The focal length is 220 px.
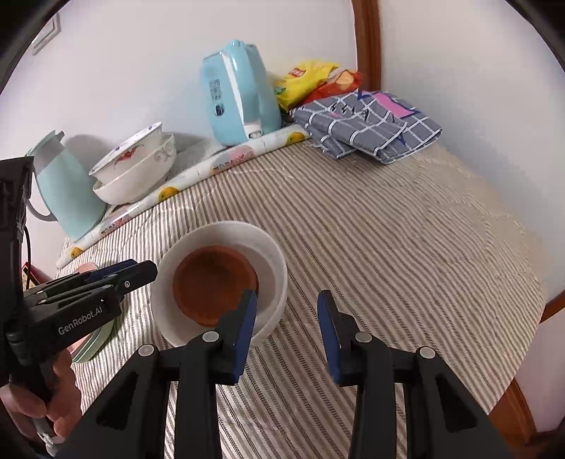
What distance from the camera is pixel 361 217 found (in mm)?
259

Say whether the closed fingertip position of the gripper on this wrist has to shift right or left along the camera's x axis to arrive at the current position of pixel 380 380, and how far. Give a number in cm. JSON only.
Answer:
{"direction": "right", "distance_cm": 2.9}

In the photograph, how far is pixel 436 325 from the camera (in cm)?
16.6

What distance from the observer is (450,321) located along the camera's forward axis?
0.540 ft

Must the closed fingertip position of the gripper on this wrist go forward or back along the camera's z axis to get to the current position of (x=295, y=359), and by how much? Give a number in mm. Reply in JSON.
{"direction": "forward", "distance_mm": 42}

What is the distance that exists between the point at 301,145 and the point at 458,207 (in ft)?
0.97

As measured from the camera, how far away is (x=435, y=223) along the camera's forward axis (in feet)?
0.79

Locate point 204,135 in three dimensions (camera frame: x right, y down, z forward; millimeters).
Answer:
(-201, -258, 461)

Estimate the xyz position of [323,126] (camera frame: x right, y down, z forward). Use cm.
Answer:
(5.9, -18.5, 31.7)

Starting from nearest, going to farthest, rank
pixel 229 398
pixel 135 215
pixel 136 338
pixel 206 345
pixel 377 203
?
pixel 206 345 → pixel 229 398 → pixel 136 338 → pixel 377 203 → pixel 135 215

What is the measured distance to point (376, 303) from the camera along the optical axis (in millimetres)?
192

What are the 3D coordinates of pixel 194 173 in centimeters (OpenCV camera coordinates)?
(-15.5, -11.3, 33.0)

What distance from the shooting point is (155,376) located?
0.05 metres

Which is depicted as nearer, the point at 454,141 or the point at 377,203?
the point at 377,203

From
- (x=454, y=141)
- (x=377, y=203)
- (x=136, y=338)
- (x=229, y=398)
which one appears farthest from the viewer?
(x=454, y=141)

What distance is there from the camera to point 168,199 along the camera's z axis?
0.34 meters

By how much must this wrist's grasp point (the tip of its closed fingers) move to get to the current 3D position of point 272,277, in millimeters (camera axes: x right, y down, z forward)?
(-13, -7, 45)

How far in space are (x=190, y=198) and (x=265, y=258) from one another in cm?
21.6

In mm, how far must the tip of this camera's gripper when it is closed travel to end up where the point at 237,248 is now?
92

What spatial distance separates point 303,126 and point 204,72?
22.7cm

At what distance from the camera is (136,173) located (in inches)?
10.87

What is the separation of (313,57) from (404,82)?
0.27 meters

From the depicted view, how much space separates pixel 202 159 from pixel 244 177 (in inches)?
5.42

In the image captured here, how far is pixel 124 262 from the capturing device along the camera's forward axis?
6.51 inches

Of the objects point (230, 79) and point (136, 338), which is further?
point (230, 79)

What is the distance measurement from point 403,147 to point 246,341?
1.332ft

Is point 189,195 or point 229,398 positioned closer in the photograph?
point 229,398
